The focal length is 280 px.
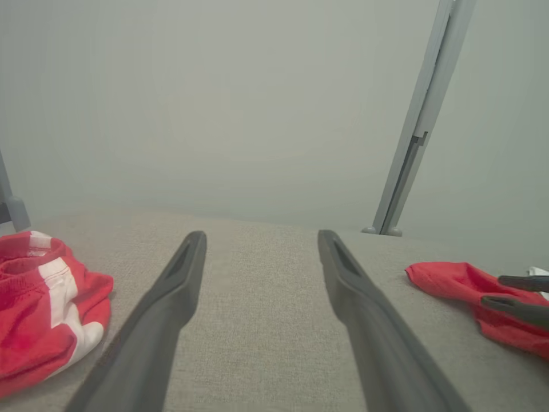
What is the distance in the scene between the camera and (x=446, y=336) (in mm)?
263

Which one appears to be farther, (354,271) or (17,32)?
(17,32)

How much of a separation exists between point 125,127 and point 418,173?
2.287 feet

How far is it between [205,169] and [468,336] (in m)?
0.568

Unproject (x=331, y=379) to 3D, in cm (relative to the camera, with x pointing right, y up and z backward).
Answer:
(4.3, -13.1, -21.6)

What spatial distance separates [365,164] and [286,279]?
17.84 inches

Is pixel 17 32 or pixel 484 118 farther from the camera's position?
pixel 484 118

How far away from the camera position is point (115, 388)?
0.052 metres

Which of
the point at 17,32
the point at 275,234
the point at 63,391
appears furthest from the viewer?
the point at 17,32

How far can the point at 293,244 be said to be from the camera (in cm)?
38.9

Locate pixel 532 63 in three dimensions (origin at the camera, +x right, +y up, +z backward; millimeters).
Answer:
(549, 304, -581)

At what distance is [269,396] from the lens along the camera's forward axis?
0.655 ft

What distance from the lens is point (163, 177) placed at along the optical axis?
671mm

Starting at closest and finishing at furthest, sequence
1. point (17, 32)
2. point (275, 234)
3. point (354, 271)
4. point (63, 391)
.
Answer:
point (354, 271), point (63, 391), point (275, 234), point (17, 32)

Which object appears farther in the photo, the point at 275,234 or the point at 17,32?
the point at 17,32

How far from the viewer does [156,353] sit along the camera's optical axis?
0.063m

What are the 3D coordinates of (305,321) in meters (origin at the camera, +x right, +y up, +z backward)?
(0.028, -0.106, -0.261)

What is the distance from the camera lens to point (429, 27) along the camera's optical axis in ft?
1.814

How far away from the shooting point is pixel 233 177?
0.678 metres

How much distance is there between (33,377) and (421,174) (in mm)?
764

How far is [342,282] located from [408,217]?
2.473ft

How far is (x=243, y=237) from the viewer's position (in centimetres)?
39.4

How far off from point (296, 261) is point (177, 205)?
45.2cm
